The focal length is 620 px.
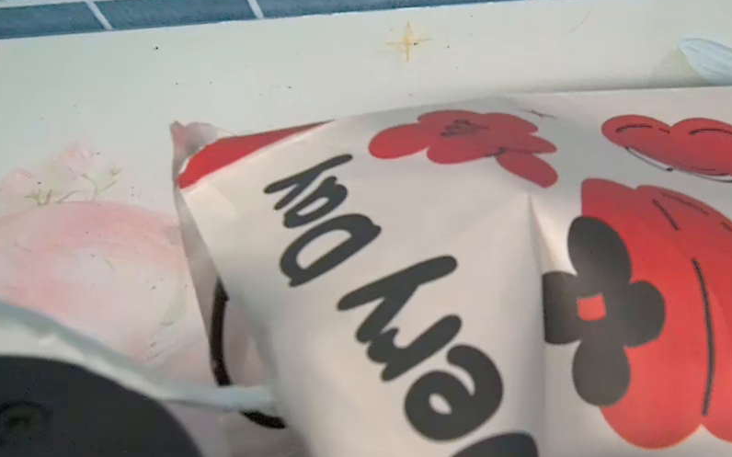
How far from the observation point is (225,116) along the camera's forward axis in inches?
18.11

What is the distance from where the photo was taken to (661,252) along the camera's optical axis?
0.399 ft

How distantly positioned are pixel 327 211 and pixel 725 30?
0.38 meters

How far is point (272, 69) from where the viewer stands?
473 millimetres

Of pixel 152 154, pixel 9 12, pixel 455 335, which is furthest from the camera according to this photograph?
pixel 9 12

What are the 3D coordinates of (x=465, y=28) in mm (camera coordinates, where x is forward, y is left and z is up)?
(447, -75, 131)

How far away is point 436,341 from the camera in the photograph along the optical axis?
94mm

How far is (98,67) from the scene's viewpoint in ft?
1.69

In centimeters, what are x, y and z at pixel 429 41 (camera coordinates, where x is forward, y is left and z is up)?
(44.9, -5.0, 12.1)

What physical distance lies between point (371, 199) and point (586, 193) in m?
0.05

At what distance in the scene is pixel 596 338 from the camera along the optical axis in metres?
0.11

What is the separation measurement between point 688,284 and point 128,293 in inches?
13.38

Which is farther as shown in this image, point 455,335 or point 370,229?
point 370,229

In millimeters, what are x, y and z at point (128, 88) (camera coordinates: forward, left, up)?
(496, 154, 88)

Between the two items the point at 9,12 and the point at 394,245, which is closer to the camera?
the point at 394,245

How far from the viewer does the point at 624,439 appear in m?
0.11

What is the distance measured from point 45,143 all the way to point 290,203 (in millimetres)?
403

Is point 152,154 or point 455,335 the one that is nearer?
point 455,335

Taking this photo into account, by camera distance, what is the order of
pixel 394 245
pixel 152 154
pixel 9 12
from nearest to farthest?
pixel 394 245 → pixel 152 154 → pixel 9 12

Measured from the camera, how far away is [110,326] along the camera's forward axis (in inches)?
15.27

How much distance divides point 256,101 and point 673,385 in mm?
386

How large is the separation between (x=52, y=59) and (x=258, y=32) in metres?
0.15

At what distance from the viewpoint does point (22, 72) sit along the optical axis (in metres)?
0.53
